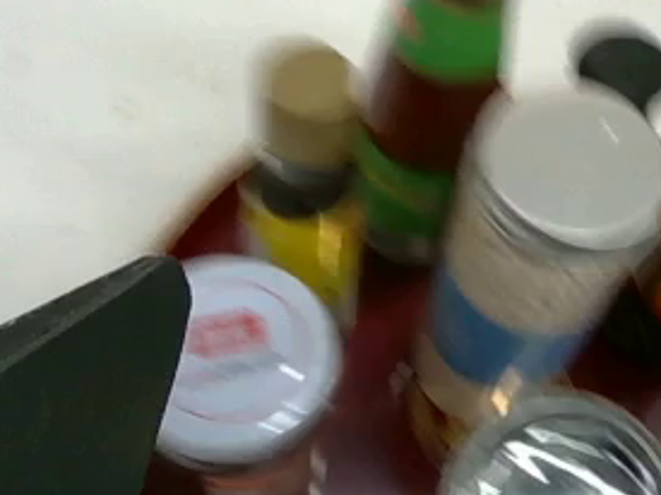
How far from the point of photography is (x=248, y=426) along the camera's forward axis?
0.918 ft

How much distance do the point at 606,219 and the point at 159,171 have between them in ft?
0.784

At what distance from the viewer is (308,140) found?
27.7 cm

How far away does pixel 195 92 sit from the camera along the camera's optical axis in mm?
462

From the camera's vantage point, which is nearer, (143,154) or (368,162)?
(368,162)

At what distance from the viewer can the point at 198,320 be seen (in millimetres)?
294

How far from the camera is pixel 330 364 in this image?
0.959 feet

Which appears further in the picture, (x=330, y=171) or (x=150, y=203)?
(x=150, y=203)

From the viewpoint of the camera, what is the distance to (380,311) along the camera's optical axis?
0.405 m

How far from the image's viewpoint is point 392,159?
345mm

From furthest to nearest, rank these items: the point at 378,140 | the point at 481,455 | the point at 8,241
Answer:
1. the point at 8,241
2. the point at 378,140
3. the point at 481,455

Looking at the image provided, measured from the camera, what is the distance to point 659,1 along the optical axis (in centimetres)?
51.8

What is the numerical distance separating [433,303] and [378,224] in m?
0.056

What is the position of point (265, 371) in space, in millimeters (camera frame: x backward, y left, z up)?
(-287, 18, -36)

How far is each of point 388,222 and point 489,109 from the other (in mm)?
73

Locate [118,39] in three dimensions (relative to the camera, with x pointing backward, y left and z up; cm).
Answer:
(-47.5, 10.2, 10.3)

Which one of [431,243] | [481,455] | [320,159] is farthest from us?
[431,243]

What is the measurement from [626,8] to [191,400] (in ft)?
1.175

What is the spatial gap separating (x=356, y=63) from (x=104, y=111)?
12.3 centimetres

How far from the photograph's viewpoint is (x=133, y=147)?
1.457ft

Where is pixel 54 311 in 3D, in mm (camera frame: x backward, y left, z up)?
(-124, 34, -8)

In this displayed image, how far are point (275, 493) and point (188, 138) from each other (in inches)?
7.40
